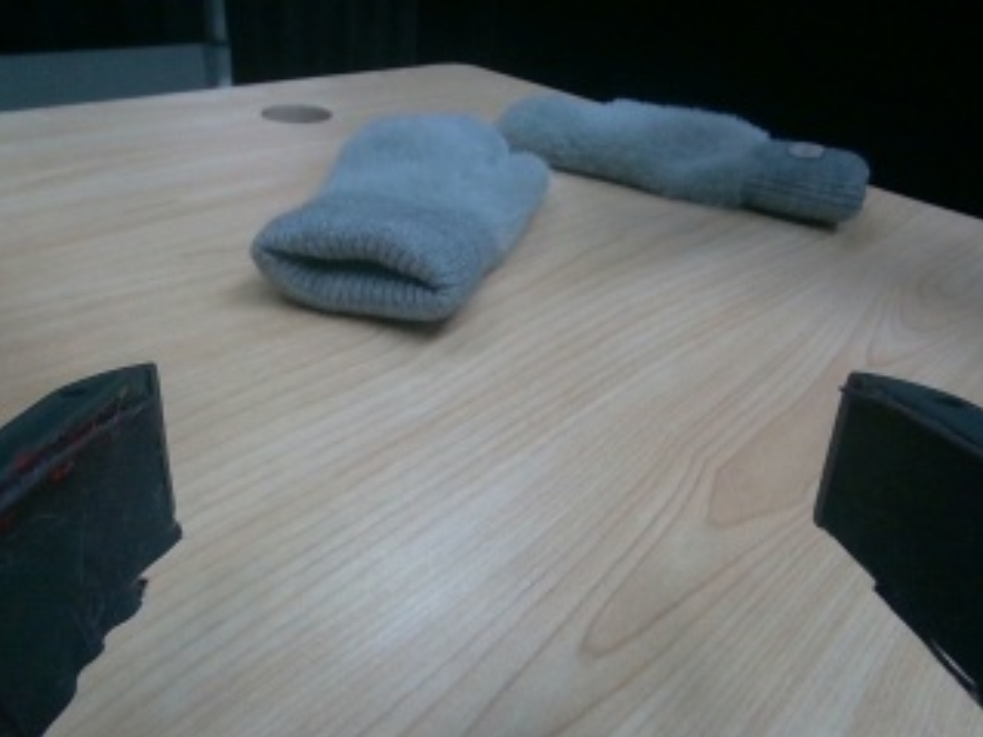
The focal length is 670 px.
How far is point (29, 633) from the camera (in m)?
0.061
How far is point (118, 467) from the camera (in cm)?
7.5
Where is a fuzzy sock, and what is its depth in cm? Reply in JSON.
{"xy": [691, 155], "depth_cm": 39.2}
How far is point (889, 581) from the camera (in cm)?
8.0
